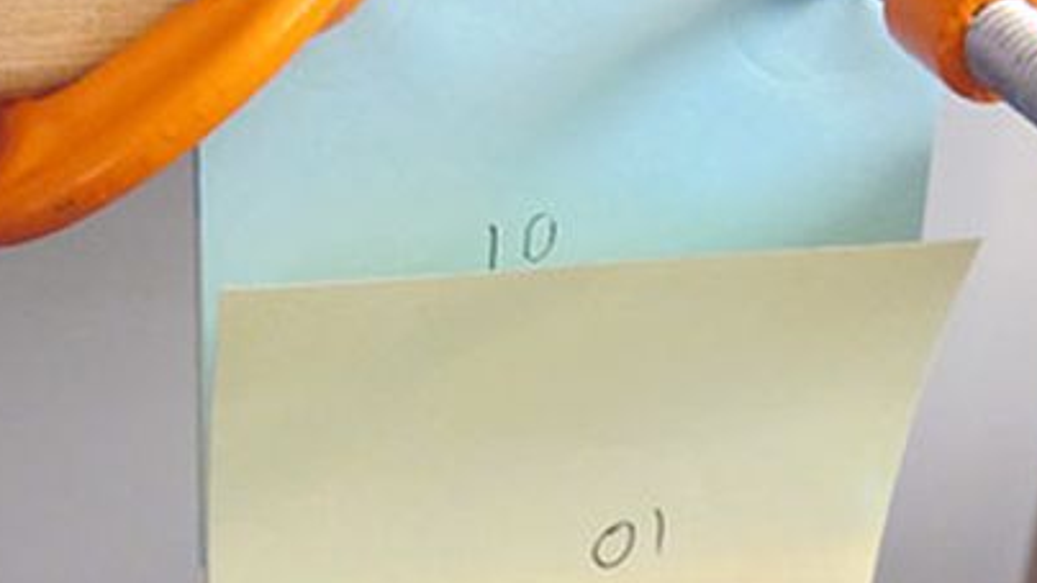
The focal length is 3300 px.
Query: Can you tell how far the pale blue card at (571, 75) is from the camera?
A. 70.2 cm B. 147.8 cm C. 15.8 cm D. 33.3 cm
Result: D
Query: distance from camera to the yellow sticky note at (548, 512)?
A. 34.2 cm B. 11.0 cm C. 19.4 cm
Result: A
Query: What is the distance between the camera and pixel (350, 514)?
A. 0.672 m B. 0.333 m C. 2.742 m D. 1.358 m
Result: B
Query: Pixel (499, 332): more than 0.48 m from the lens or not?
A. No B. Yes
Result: A
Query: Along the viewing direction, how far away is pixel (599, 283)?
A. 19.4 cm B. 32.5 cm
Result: B
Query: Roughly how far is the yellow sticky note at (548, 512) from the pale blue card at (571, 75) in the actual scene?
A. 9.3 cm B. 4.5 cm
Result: B
